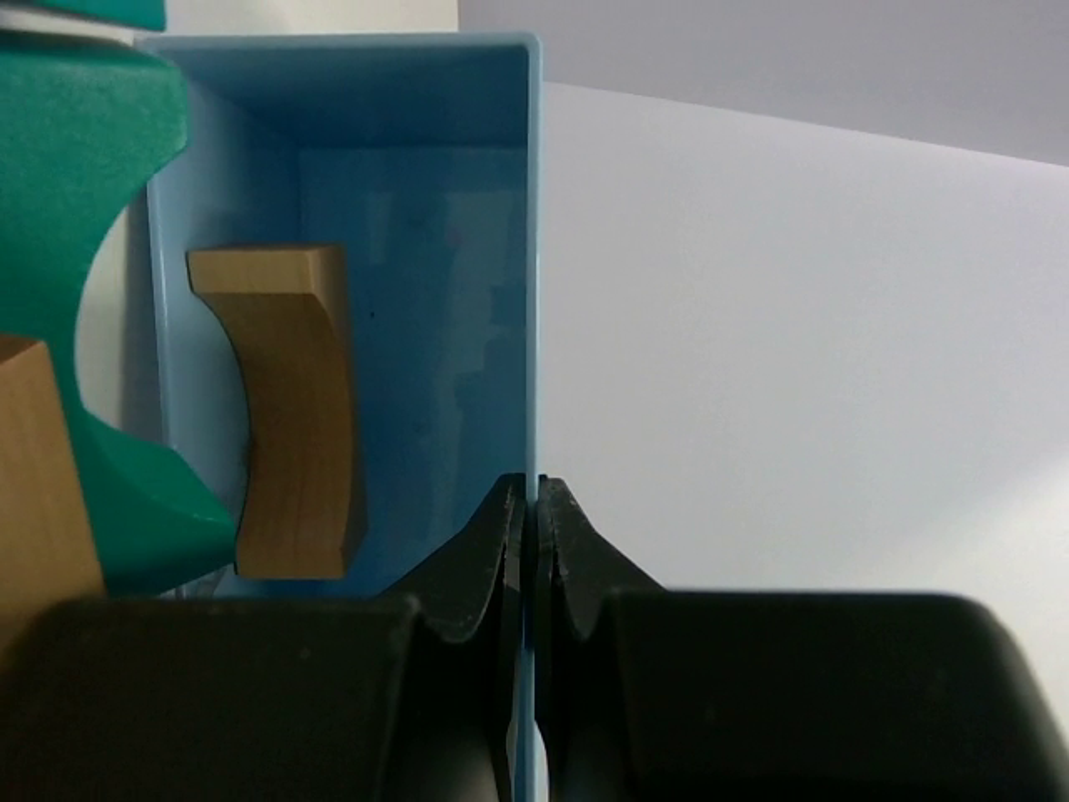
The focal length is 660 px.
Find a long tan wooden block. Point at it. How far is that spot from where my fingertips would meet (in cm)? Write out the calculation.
Where the fingertips would meet: pixel (529, 490), depth ≈ 14.9 cm
Long tan wooden block: pixel (279, 299), depth ≈ 13.6 cm
Forward = object depth − fingertip depth = 13.6 − 14.9 = -1.3 cm
Right of the fingertips ≈ -5.2 cm
Down from the fingertips ≈ -4.1 cm
Distance = √(forward² + right² + down²) = √((-1.3)² + (-5.2)² + (-4.1)²) = 6.7 cm
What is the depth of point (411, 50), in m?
0.118
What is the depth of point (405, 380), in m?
0.178
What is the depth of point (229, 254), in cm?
13.0
